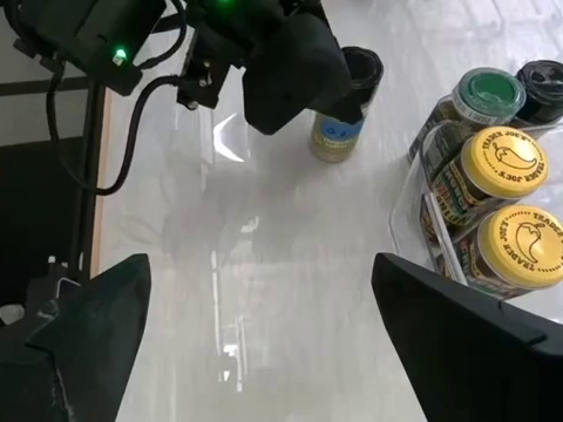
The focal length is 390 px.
Operator: Assume the green-lidded jar at column 486, row 100 stays where it is. Does the gripper need to move right to align with it? Return JSON.
Robot: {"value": true}
Operator: For the black-lidded jar at column 550, row 81 and the yellow lid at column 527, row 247, which is farther from the gripper's fingertips? Return JSON.
Robot: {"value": "black-lidded jar"}
Operator: If the gripper stays put, does the yellow-lidded spice jar at column 496, row 171 need to shift left to align with it? Return JSON.
Robot: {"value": true}
